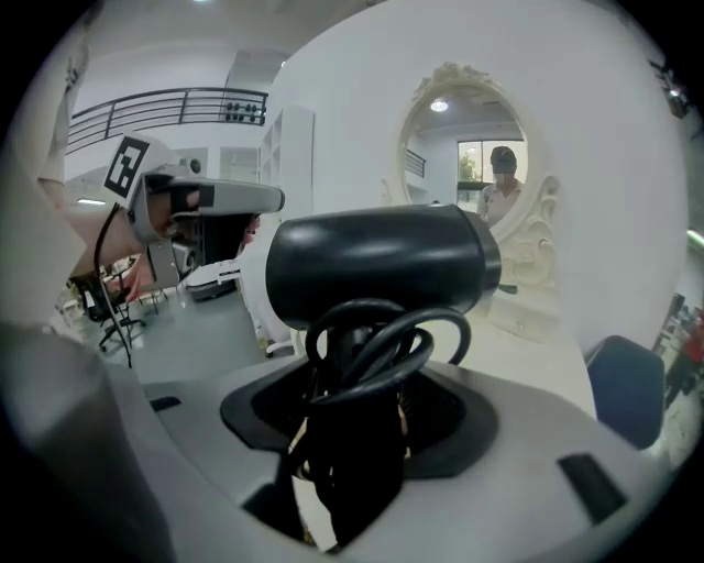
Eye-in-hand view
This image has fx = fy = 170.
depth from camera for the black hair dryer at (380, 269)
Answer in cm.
8.8 cm
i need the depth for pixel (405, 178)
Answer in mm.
597 mm
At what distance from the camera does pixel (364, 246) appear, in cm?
8.7 cm
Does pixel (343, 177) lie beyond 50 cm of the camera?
yes
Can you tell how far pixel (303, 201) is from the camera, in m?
1.211 m
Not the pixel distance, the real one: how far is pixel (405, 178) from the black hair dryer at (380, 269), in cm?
67.4 cm
